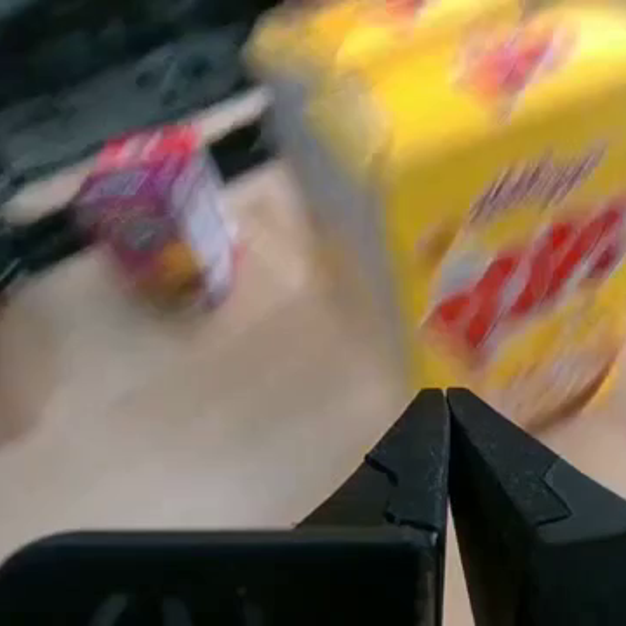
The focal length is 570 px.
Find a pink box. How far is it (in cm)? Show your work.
Pixel: (162, 214)
Opposite edges: (128, 137), (184, 307)
Apparent size = sqrt((184 - 128)^2 + (307 - 137)^2) = 179 px
Actual size: about 14.1 cm
Distance from the camera = focal length * actual size / apparent size = 570 * 14.1 / 179 = 44.9 cm
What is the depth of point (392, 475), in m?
0.070
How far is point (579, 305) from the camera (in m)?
0.161
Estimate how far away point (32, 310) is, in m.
0.507
